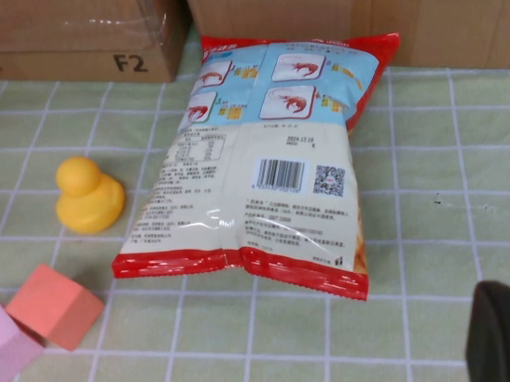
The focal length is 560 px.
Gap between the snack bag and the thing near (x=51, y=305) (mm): 17 mm
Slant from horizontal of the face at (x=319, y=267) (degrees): 47 degrees
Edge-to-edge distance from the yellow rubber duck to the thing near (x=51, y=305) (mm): 44 mm
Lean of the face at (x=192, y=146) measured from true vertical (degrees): 71 degrees
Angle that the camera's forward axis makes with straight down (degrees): 34 degrees
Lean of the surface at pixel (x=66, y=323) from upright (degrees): 2 degrees
